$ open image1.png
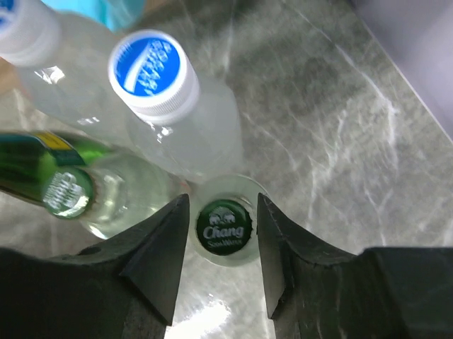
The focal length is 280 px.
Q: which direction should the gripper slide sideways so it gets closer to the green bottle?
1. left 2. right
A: 1
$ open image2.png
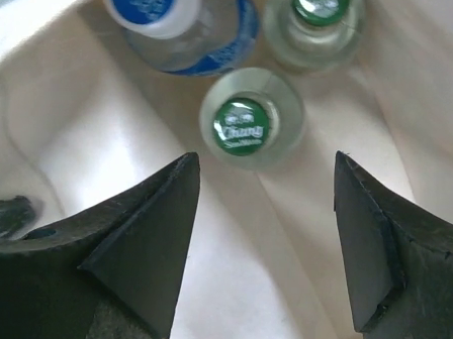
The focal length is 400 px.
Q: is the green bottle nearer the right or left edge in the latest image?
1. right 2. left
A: 1
